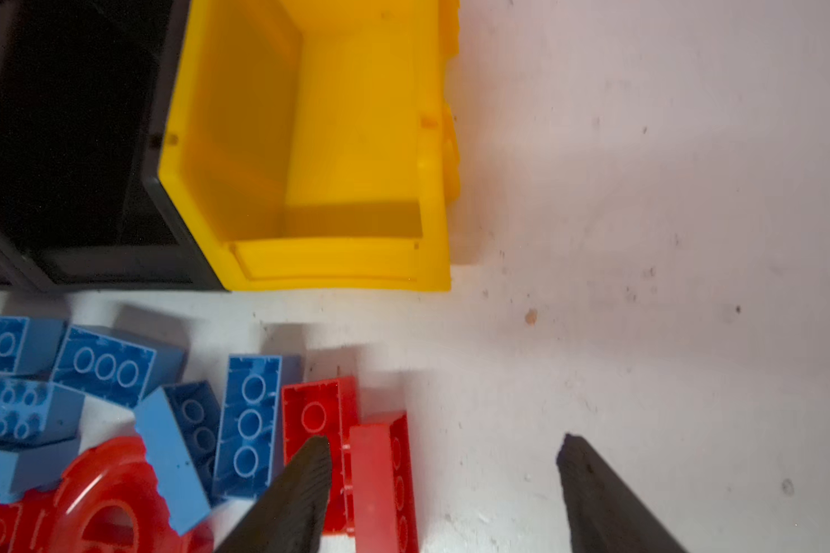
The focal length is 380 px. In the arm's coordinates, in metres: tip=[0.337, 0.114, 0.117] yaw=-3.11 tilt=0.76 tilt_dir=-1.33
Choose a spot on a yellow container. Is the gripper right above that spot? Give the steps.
Yellow container: pixel (310, 155)
Where the gripper would land: (475, 404)
Gap right in the image ≈ -0.100 m
Gap up in the image ≈ 0.137 m
Image right, in the arm's axes = (cos(yaw), sin(yaw)) = (cos(-3.11), sin(-3.11)) = (-1.000, -0.032)
Image up, in the arm's axes = (-sin(yaw), cos(yaw)) = (0.032, -1.000)
Move = gap right × image right + gap up × image up = -0.100 × (-1.000, -0.032) + 0.137 × (0.032, -1.000) = (0.104, -0.134) m
New position = tip + move = (0.337, 0.114) + (0.104, -0.134) = (0.441, -0.020) m
Length of the move = √(0.104² + (-0.134)²) = 0.170 m
Lined up (within 0.02 m)? 0.170 ≥ 0.02, so no
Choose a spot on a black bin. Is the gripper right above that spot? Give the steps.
Black bin: pixel (57, 193)
Where the gripper would land: (475, 404)
Gap right in the image ≈ -0.241 m
Gap up in the image ≈ 0.111 m
Image right, in the arm's axes = (cos(yaw), sin(yaw)) = (cos(-3.11), sin(-3.11)) = (-1.000, -0.032)
Image up, in the arm's axes = (-sin(yaw), cos(yaw)) = (0.032, -1.000)
Move = gap right × image right + gap up × image up = -0.241 × (-1.000, -0.032) + 0.111 × (0.032, -1.000) = (0.245, -0.103) m
New position = tip + move = (0.337, 0.114) + (0.245, -0.103) = (0.582, 0.011) m
Length of the move = √(0.245² + (-0.103)²) = 0.266 m
Lined up (within 0.02 m)? 0.266 ≥ 0.02, so no
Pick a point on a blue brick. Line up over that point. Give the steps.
Blue brick: pixel (176, 416)
Where the gripper would land: (475, 404)
Gap right in the image ≈ -0.153 m
Gap up in the image ≈ -0.005 m
Image right, in the arm's axes = (cos(yaw), sin(yaw)) = (cos(-3.11), sin(-3.11)) = (-1.000, -0.032)
Image up, in the arm's axes = (-sin(yaw), cos(yaw)) = (0.032, -1.000)
Move = gap right × image right + gap up × image up = -0.153 × (-1.000, -0.032) + (-0.005) × (0.032, -1.000) = (0.153, 0.010) m
New position = tip + move = (0.337, 0.114) + (0.153, 0.010) = (0.490, 0.124) m
Length of the move = √(0.153² + 0.010²) = 0.153 m
Lined up before the move (within 0.02 m)? 0.153 ≥ 0.02, so no
